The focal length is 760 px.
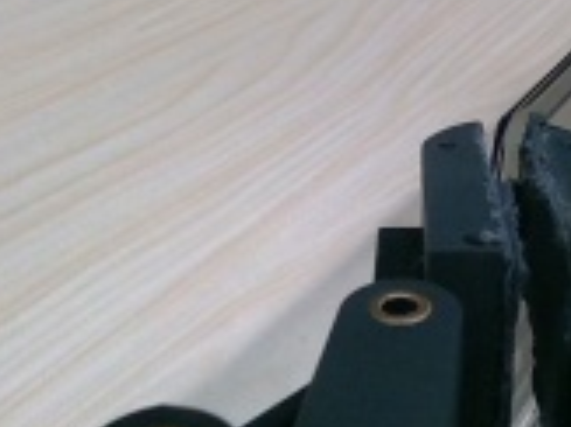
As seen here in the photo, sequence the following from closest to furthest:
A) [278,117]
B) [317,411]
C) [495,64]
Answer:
[317,411]
[278,117]
[495,64]

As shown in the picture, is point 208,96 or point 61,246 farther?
point 208,96

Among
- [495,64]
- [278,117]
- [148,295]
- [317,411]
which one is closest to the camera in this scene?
[317,411]

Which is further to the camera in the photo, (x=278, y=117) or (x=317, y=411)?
(x=278, y=117)

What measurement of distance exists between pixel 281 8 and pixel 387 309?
0.380 m

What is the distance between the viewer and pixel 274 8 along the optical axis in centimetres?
43.0

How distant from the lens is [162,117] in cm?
35.4

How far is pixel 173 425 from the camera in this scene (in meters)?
0.064

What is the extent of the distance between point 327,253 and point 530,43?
0.215 metres

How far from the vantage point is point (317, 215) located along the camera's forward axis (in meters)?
0.318

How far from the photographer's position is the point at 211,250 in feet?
0.986

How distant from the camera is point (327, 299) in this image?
11.30 inches

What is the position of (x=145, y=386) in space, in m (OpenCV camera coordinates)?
(-0.042, 0.054, 0.259)

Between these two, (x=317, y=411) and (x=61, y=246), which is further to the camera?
(x=61, y=246)

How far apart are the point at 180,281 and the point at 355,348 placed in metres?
0.226

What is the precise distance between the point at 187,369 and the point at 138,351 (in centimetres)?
1.7

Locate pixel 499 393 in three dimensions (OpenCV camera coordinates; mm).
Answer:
(22, 19, 78)

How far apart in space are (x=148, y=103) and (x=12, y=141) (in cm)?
5.9

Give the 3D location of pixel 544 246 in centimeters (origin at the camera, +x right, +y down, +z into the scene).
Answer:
(2.9, 0.4, 8.2)

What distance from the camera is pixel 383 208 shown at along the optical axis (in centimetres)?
32.2

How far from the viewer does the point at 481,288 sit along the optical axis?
0.077m

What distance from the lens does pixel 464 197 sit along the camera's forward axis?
8.5 centimetres
